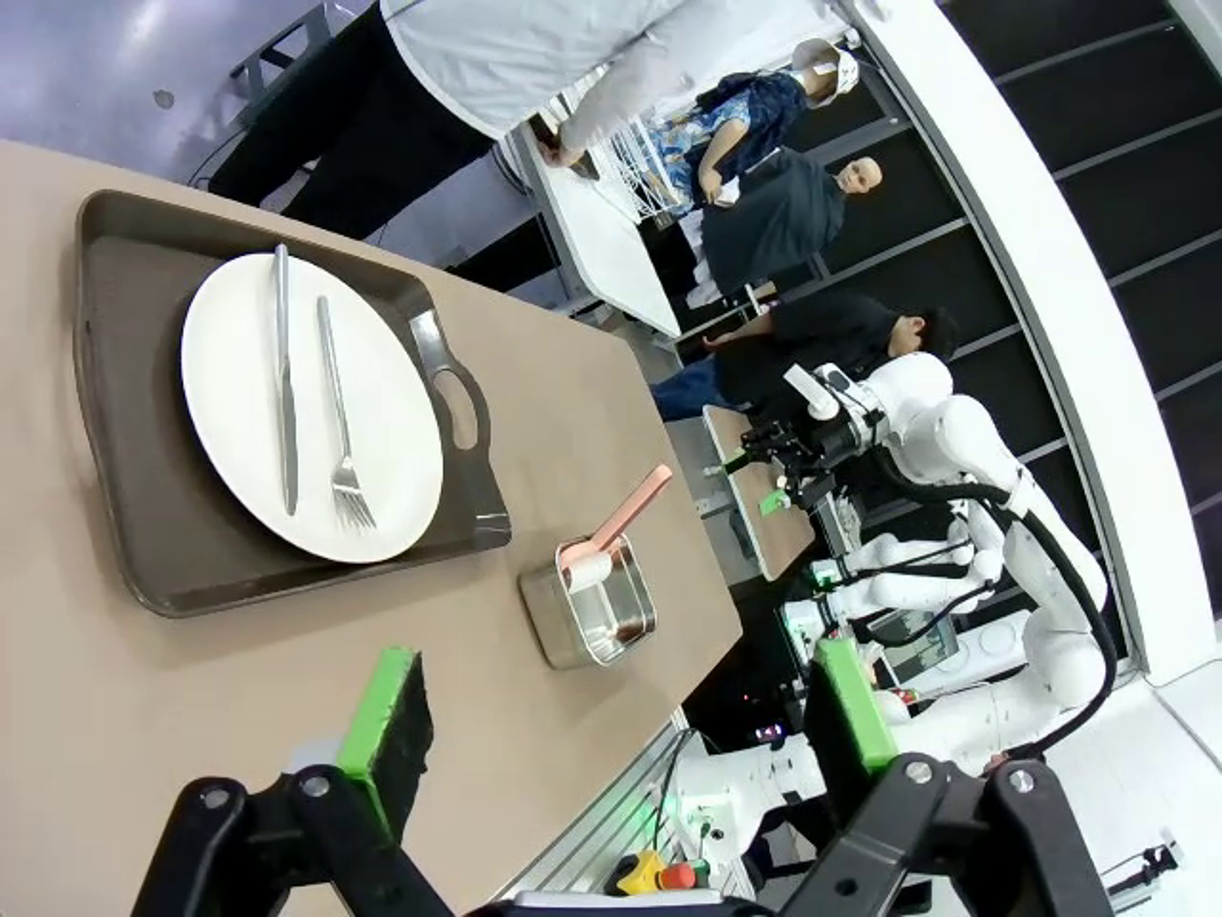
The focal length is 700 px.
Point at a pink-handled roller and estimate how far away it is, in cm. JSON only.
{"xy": [659, 476], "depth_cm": 67.2}
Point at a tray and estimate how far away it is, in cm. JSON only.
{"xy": [197, 554], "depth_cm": 36.1}
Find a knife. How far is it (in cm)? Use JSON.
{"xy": [281, 253], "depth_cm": 48.2}
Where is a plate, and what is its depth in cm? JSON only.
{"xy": [231, 390], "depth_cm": 41.6}
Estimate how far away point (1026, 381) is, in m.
3.805
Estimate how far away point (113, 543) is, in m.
0.298
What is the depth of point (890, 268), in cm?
409.9
